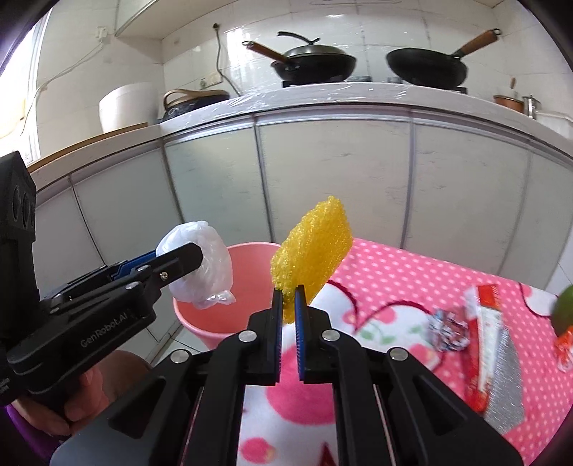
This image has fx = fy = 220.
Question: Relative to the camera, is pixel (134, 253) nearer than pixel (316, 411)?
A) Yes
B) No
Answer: B) No

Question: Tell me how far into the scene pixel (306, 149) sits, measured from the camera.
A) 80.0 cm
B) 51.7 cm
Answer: B) 51.7 cm

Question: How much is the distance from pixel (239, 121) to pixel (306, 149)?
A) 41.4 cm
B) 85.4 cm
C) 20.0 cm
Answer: C) 20.0 cm

